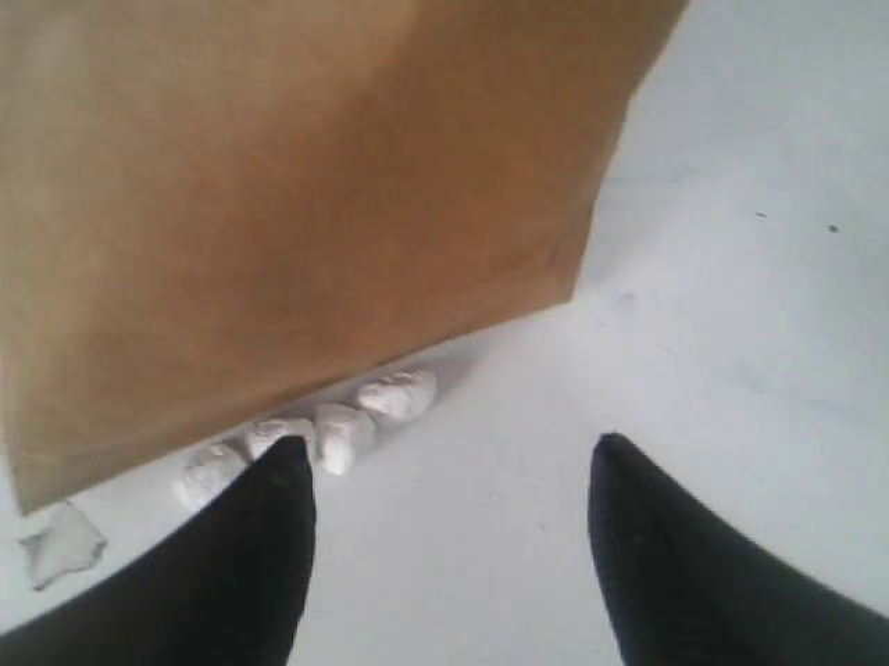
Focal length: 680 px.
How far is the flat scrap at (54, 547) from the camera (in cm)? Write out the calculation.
Real size ≈ 1.8 cm
Edges: (39, 530), (77, 573)
Apparent size = sqrt((77 - 39)^2 + (573 - 530)^2) = 57 px
Depth = focal length * real size / apparent size = 680 * 1.8 / 57 = 21.5 cm
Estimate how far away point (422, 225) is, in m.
0.165
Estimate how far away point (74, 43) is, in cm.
12.9
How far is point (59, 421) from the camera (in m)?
0.161
